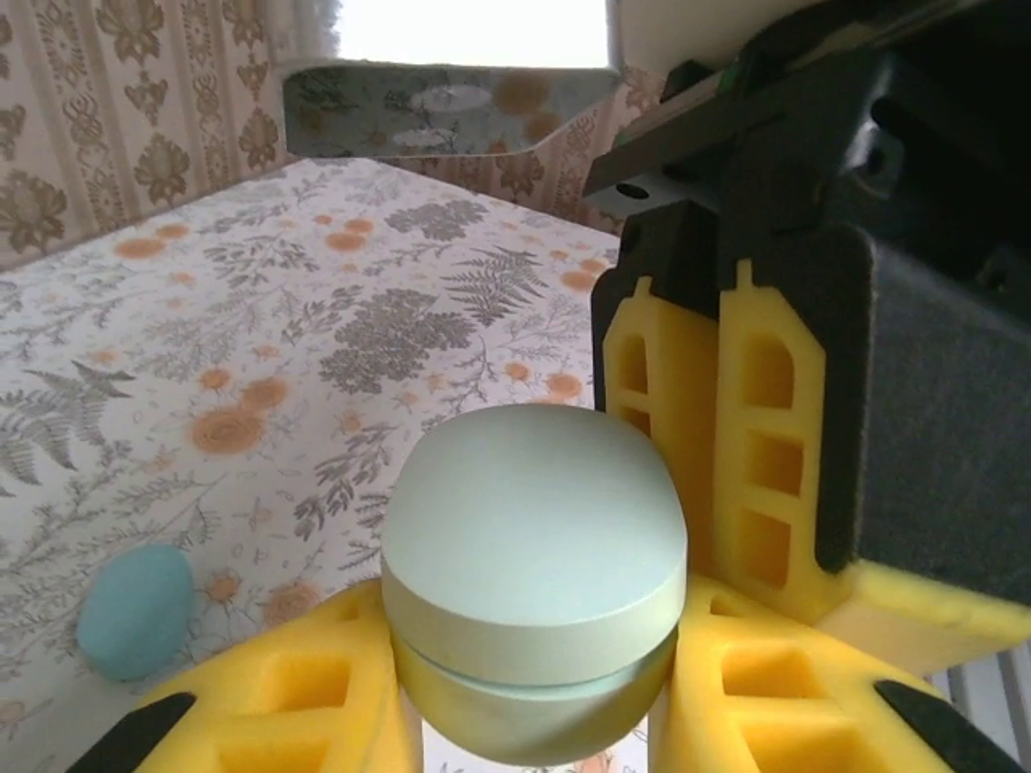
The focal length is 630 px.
Operator: Set the gripper width for the teal plastic earbud: how wide is it?
Robot: approximately 4.5 cm
Operator: How far is the lid-down pale-blue oval plastic case from where the picture was taken?
Robot: approximately 6.9 cm
Operator: Let me check the distance from the teal plastic earbud near (136, 609) to the lid-down pale-blue oval plastic case near (532, 564).
Robot: approximately 28.1 cm
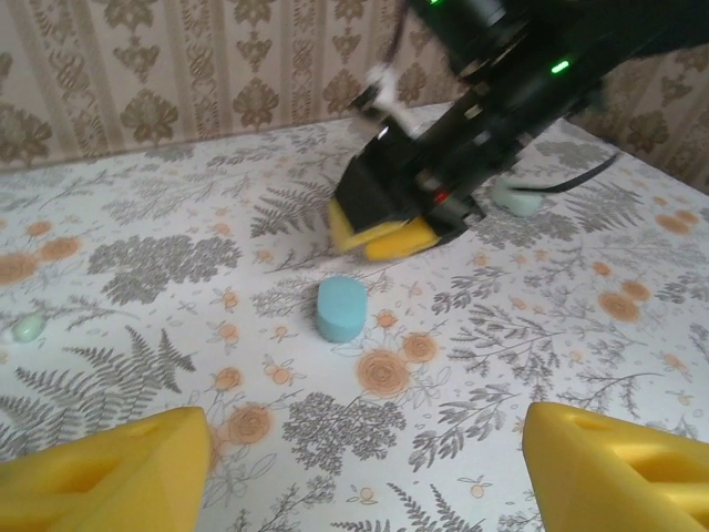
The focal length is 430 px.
Operator: Set the gripper width for the case: how wide is it?
Robot: approximately 4.1 cm
Operator: How far is the case from where the picture was taken?
Robot: approximately 34.9 cm
